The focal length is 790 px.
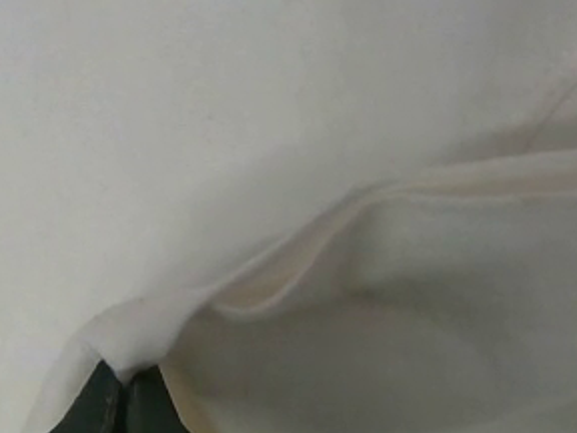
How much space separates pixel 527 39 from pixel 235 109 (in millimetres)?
56

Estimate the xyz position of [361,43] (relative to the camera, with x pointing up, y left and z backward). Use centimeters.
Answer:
(3.1, -1.3, -14.9)

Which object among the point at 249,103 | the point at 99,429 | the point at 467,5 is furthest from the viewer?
the point at 249,103

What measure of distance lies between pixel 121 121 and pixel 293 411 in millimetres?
77

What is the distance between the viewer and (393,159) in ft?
0.499

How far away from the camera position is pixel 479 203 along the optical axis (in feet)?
0.487

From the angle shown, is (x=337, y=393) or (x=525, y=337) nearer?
(x=525, y=337)

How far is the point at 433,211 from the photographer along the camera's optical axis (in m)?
0.152

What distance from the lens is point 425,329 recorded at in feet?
0.535

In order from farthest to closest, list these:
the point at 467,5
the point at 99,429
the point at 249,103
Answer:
the point at 249,103 > the point at 467,5 > the point at 99,429

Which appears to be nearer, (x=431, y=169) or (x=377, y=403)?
(x=431, y=169)

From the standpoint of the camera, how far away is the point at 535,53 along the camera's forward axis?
0.454ft

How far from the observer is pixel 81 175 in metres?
0.183

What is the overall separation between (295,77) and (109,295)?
7.2 centimetres

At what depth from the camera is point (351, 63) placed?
15.1 centimetres

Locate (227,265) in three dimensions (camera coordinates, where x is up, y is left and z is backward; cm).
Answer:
(-1.1, 1.4, -17.3)

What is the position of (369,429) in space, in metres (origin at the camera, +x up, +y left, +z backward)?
(-0.047, -0.018, -0.176)

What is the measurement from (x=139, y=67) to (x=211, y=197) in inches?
1.26

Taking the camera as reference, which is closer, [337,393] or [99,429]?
[99,429]

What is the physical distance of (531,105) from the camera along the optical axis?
14.1cm

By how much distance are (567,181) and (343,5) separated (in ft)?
0.163

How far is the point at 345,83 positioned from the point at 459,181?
0.028 m

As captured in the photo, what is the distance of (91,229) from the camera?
18.5cm
